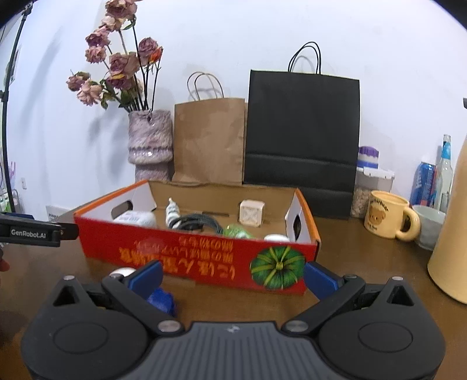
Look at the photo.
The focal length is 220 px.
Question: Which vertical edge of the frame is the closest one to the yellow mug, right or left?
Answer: right

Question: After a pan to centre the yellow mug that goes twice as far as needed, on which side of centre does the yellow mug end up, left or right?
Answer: left

